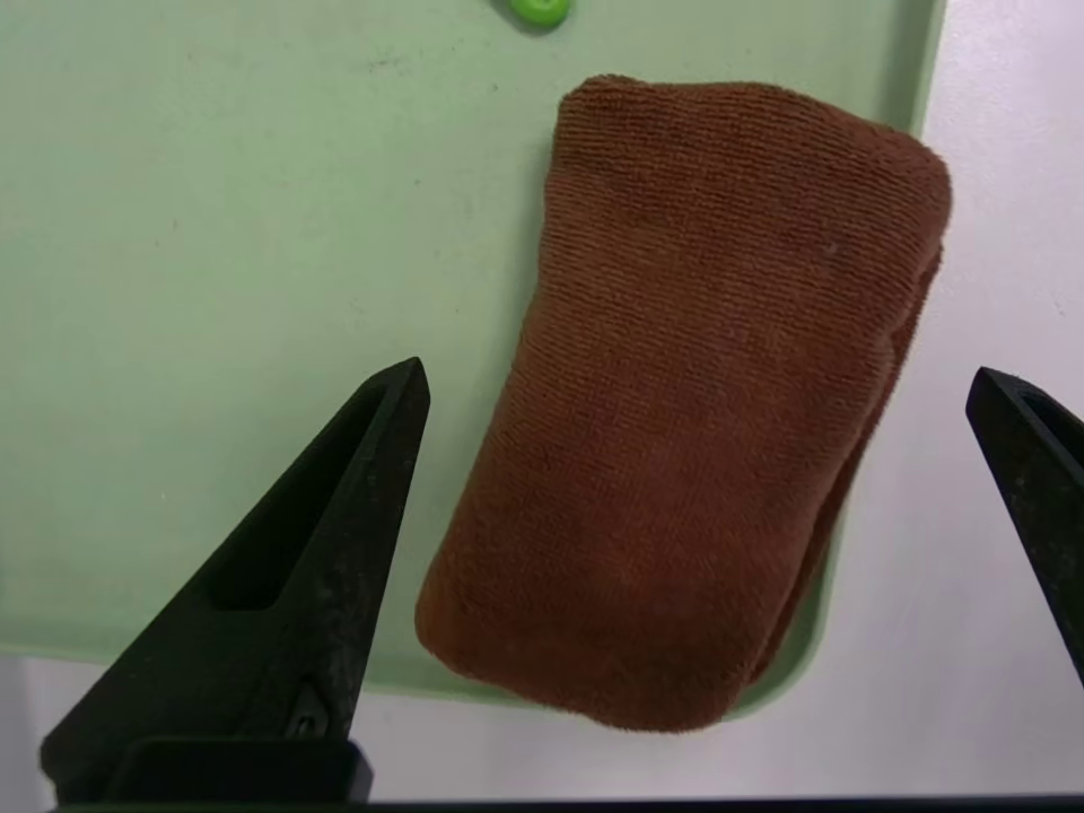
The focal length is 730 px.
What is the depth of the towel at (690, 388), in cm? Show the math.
Real size ~ 12.5 cm
Opposite edges: (596, 719), (777, 86)
Apparent size = sqrt((777 - 596)**2 + (719 - 86)**2) = 658 px
Distance = focal length * real size / apparent size = 730 * 12.5 / 658 = 13.9 cm
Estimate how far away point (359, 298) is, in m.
0.18
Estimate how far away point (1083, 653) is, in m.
0.09
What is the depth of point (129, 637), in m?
0.20
